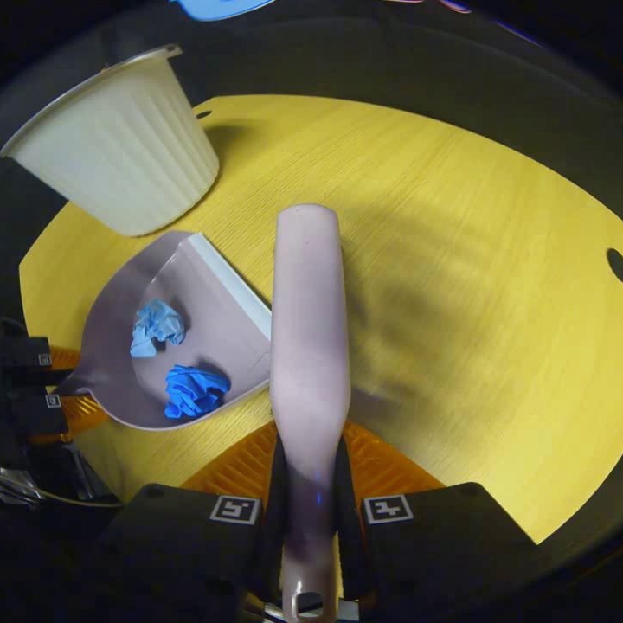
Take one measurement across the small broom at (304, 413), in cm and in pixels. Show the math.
Actual span ~ 3.1 cm
Edges: (273, 413), (347, 413)
Span in pixels = 347 - 273 = 74 px
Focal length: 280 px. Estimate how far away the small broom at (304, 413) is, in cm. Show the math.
Depth = focal length * actual span / span in pixels = 280 * 3.1 / 74 = 11.7 cm
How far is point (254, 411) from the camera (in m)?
0.214
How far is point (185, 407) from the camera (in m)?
0.188
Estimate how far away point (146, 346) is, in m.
0.230
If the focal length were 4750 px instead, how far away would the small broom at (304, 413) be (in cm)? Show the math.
Depth = focal length * actual span / span in pixels = 4750 * 3.1 / 74 = 199.0 cm
